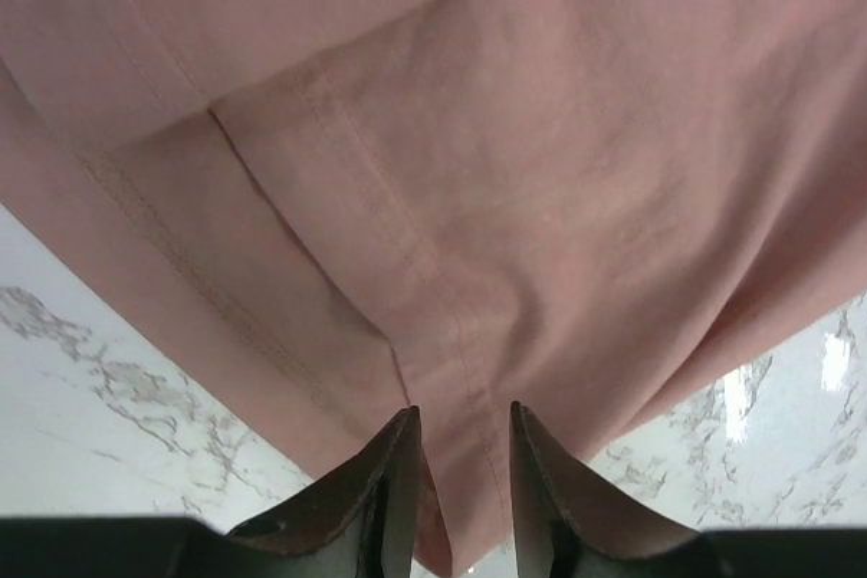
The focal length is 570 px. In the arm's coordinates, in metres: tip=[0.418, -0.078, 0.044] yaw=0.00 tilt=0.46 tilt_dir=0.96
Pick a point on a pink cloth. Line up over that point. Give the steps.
Pink cloth: at (363, 209)
Where the gripper would land: (434, 359)
Error right in the picture ≈ -0.018 m
Error up in the picture ≈ 0.049 m
Picture right, in the arm's axes = (cos(yaw), sin(yaw)) = (cos(0.00), sin(0.00)) = (1.000, 0.000)
Picture up, in the arm's axes = (-sin(yaw), cos(yaw)) = (0.000, 1.000)
Move = error right × picture right + error up × picture up = -0.018 × (1.000, 0.000) + 0.049 × (0.000, 1.000) = (-0.018, 0.049) m
New position = tip + move = (0.418, -0.078) + (-0.018, 0.049) = (0.400, -0.029) m
Length of the move = √((-0.018)² + 0.049²) = 0.052 m
Lined up before the move (within 0.02 m)? 0.052 ≥ 0.02, so no
